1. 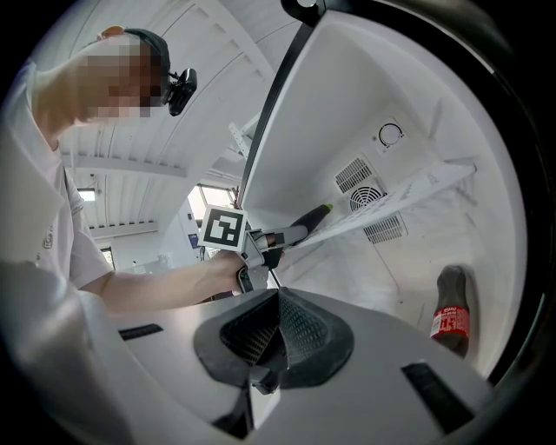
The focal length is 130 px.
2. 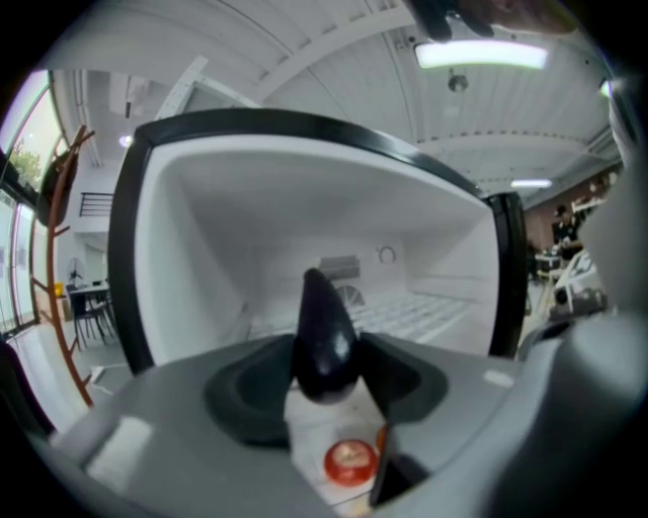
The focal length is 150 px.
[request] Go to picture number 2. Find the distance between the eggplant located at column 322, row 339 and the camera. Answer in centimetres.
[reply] 8.8 cm
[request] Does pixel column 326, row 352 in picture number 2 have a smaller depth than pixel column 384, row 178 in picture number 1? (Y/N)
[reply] Y
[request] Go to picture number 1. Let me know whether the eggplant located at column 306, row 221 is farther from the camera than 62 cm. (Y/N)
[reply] N
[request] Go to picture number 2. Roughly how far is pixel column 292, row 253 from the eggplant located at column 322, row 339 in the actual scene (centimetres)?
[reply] 19.8 cm
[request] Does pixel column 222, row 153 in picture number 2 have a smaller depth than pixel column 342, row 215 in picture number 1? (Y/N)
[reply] Y
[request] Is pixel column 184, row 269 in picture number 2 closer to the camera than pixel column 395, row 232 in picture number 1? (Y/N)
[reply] Y
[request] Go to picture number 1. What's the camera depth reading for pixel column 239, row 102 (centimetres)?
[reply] 127.8 cm
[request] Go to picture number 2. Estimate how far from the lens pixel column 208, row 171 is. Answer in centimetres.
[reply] 6.1 cm
